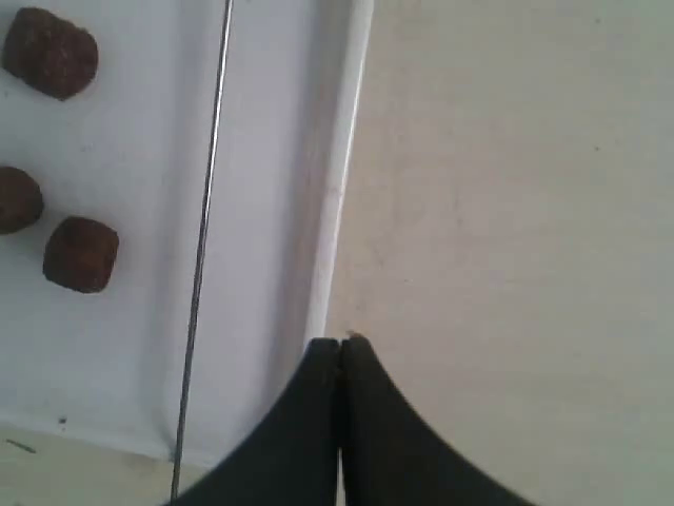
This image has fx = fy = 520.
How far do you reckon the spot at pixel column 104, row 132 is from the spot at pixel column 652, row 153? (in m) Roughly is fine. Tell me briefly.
They're about 0.18 m apart.
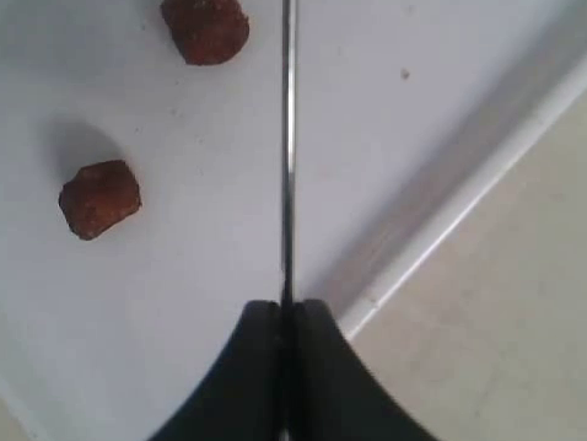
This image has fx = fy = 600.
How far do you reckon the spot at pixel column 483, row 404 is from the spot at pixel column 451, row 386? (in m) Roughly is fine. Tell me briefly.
They're about 0.01 m apart.
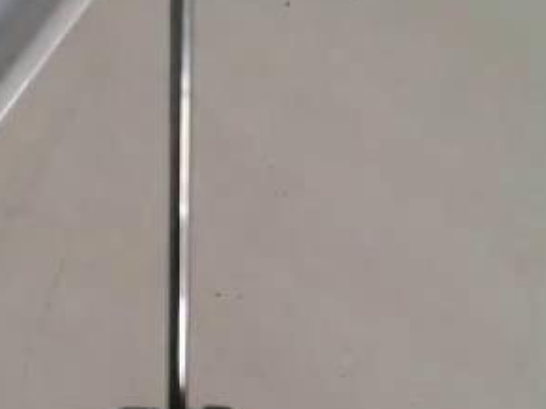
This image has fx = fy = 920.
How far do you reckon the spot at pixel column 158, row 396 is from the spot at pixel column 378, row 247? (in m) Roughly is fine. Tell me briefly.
They're about 0.08 m apart.
